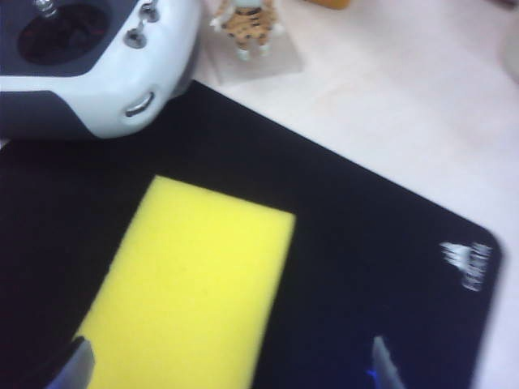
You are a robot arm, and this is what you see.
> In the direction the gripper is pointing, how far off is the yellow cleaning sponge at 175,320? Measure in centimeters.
Around 3.4 centimeters to go.
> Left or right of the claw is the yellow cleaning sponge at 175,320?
For the yellow cleaning sponge at 175,320, it's left.
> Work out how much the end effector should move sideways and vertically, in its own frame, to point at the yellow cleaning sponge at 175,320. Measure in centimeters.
Move 2.5 centimeters to the left and 3.0 centimeters down.
